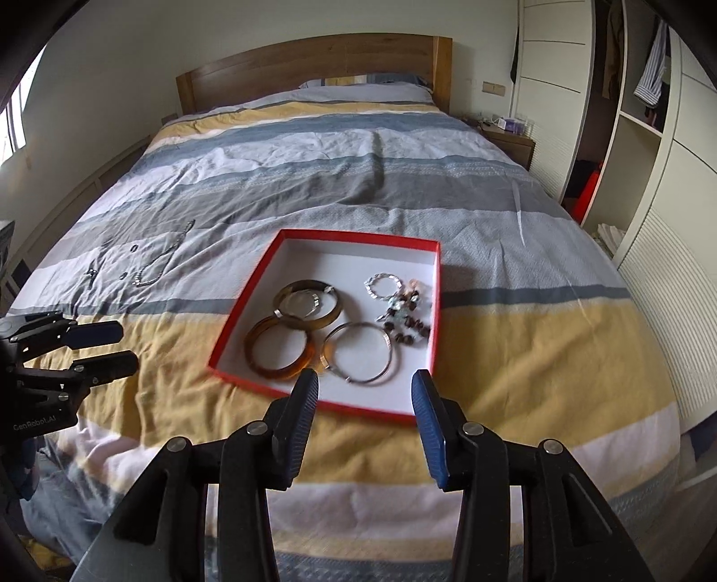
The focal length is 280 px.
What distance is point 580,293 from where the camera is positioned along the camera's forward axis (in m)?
0.289

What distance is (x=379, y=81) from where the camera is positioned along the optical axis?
121.9 cm

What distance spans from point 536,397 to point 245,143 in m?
1.088

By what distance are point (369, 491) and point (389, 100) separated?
1569 millimetres

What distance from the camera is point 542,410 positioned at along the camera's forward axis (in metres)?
0.210

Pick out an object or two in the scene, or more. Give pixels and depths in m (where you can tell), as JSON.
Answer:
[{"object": "amber bangle", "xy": [278, 372]}, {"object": "dark bangle", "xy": [334, 314]}, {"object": "white floor", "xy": [357, 306], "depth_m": 0.307}, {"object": "nightstand", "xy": [511, 139], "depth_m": 1.268}, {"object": "striped bedspread", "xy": [359, 148], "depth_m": 0.640}, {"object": "silver chain", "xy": [155, 269]}]

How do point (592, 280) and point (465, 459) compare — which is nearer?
point (465, 459)

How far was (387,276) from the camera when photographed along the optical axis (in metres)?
0.330

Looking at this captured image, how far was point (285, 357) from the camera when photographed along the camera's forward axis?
0.887 feet

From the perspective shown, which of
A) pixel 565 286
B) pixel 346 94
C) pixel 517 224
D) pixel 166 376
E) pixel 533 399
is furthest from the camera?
pixel 346 94

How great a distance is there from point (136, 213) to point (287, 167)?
1.482ft

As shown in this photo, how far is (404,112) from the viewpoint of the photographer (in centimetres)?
101.3

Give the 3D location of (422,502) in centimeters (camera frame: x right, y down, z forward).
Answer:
(4.5, 15.4, 17.2)

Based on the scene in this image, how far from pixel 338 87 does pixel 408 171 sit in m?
1.151

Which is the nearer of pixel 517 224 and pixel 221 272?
pixel 221 272

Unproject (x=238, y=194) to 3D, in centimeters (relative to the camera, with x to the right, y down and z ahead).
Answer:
(-27.1, -23.8, 51.2)

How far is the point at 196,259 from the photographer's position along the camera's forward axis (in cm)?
37.5

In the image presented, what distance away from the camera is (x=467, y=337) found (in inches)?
10.50
